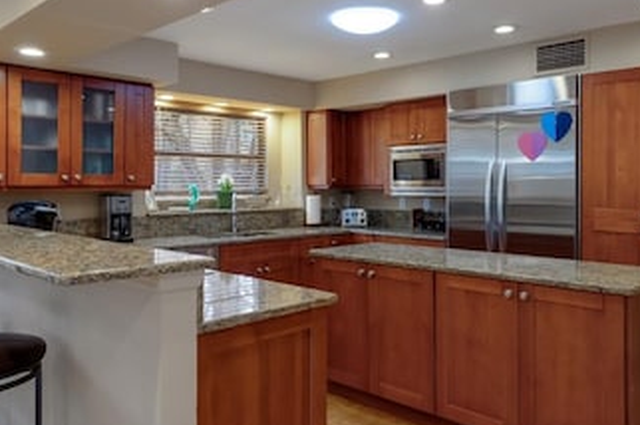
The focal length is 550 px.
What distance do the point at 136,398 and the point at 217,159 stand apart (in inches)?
154

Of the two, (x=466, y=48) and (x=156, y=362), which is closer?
(x=156, y=362)

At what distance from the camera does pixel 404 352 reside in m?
3.06

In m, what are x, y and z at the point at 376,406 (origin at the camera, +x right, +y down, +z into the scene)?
(0.34, 1.14, 3.33)

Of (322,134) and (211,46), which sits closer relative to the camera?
(211,46)

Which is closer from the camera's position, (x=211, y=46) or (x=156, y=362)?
(x=156, y=362)

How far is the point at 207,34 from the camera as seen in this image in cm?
392

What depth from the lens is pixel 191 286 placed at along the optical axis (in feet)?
5.52

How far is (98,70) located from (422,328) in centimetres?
277

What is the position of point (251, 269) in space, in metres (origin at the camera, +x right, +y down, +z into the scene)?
(-0.57, 0.46, 4.63)

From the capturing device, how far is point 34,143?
368 cm

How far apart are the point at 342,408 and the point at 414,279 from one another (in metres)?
0.98

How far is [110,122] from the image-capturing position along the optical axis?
13.3 feet

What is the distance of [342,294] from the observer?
3.34 m

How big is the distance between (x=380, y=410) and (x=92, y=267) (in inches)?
88.9

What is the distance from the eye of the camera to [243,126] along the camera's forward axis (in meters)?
5.69

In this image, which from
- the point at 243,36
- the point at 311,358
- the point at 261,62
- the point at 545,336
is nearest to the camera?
the point at 311,358

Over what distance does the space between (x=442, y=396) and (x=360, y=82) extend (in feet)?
11.0

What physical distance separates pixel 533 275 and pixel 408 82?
9.42 feet

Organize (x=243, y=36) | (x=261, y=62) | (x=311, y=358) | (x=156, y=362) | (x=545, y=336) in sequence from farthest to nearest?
(x=261, y=62) > (x=243, y=36) > (x=545, y=336) > (x=311, y=358) > (x=156, y=362)

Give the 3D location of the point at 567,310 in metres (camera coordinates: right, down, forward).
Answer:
(1.09, 0.43, 2.43)

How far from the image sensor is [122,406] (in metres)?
1.81

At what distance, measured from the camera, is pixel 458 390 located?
9.35ft
